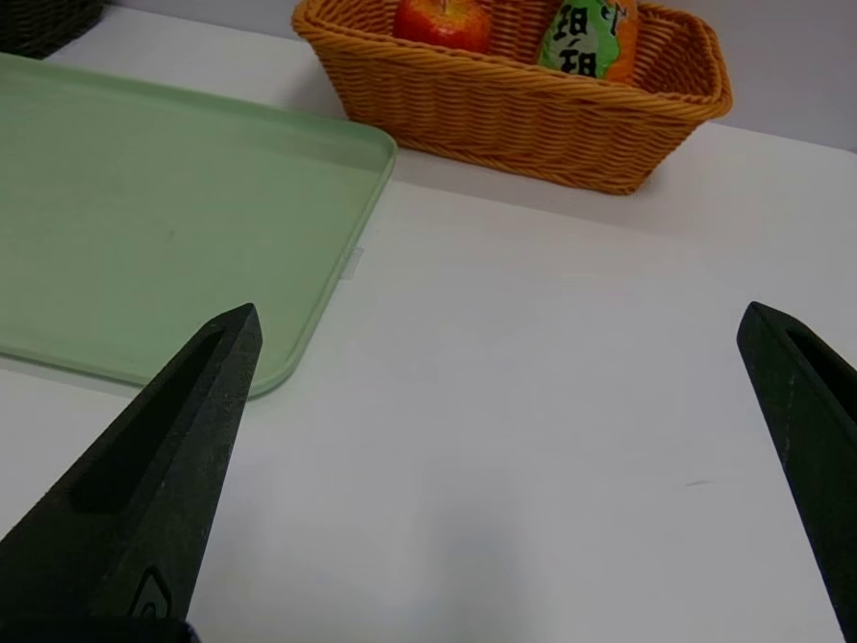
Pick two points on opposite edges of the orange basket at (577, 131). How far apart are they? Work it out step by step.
Physical span ≈ 26.4 cm
Edge pixels: (334, 86), (731, 103)
Span in the image = √((731 − 334)² + (103 − 86)²) = 397 px
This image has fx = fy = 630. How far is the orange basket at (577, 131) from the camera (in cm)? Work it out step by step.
Distance from the camera = focal length × physical span / span in the image = 630 × 26.4 / 397 = 41.9 cm
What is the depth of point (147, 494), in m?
0.080
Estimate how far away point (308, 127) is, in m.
0.464
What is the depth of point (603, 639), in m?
0.232
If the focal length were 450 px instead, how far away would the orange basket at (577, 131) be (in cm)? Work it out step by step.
Distance from the camera = focal length × physical span / span in the image = 450 × 26.4 / 397 = 29.9 cm
